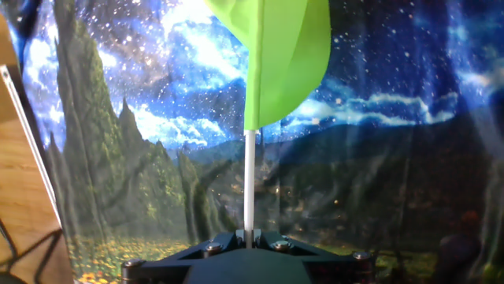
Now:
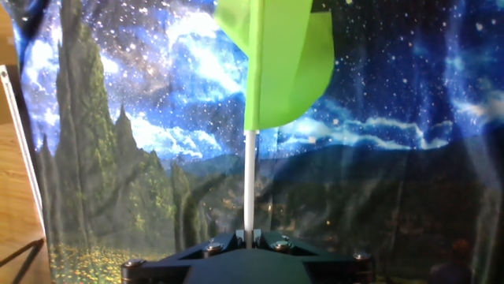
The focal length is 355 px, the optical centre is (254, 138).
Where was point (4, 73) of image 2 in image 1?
[5, 73]
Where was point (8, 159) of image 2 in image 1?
[20, 154]
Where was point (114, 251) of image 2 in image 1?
[129, 239]
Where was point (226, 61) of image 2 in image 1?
[223, 46]
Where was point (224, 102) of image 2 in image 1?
[224, 89]
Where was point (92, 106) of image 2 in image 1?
[95, 102]
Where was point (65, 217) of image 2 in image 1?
[80, 210]
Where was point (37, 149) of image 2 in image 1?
[45, 146]
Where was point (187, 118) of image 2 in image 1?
[189, 107]
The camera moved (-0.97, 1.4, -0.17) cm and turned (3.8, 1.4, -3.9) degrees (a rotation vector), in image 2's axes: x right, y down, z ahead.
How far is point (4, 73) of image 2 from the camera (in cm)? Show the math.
In image 1: (5, 73)
Lens distortion: small
With the camera's turn undone = (5, 73) rotated by (-3.8, -1.4, 3.9) degrees = (-1, 79)
Parallax in y = 79 − 73 = 6 px, too small to triangulate
Depth ≈ 80.4 cm
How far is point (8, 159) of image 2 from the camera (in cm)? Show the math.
In image 1: (20, 154)
Lens distortion: small
With the camera's turn undone = (20, 154) rotated by (-3.8, -1.4, 3.9) degrees = (5, 162)
Parallax in x = 5 − 8 = -3 px, too small to triangulate
Depth ≈ 192.7 cm
